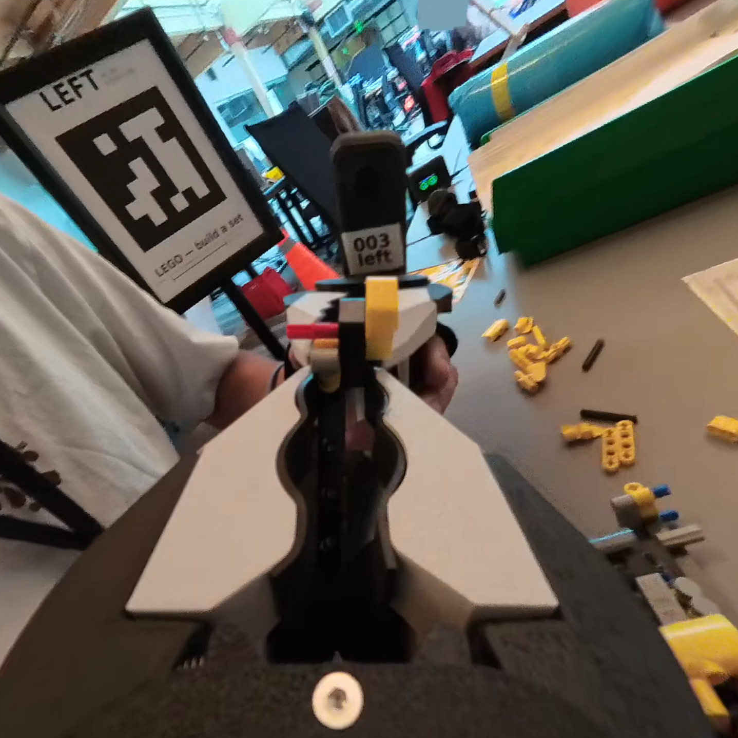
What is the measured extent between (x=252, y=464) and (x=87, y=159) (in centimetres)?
62.0

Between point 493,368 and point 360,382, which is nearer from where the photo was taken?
point 360,382

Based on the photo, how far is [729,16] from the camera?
0.49 meters

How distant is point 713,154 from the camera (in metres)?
0.39

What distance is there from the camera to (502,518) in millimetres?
77

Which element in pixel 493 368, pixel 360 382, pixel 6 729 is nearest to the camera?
pixel 6 729

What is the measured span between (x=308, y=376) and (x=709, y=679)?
13.9cm

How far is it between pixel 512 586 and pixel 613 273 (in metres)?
0.39

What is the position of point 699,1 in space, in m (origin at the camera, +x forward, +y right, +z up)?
(1.005, 0.683, 0.751)

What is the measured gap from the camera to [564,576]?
0.07 meters

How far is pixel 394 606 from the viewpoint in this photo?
0.07 metres

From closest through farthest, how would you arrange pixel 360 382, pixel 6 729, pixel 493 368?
1. pixel 6 729
2. pixel 360 382
3. pixel 493 368

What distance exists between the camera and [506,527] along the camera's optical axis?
75 mm

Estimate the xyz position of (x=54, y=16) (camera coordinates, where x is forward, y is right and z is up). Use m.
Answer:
(4.595, -3.299, 3.619)

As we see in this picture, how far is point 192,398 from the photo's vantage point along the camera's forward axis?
443mm

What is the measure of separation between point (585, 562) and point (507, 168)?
1.940 ft

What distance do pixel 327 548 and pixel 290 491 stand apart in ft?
0.15

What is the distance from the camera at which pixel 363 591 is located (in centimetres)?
11.3

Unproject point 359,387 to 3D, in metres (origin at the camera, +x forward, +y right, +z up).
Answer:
(0.132, -0.003, -0.007)

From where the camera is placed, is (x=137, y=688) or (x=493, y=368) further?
(x=493, y=368)

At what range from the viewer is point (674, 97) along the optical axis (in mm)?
368

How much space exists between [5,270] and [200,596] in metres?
0.36

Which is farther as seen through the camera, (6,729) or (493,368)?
(493,368)
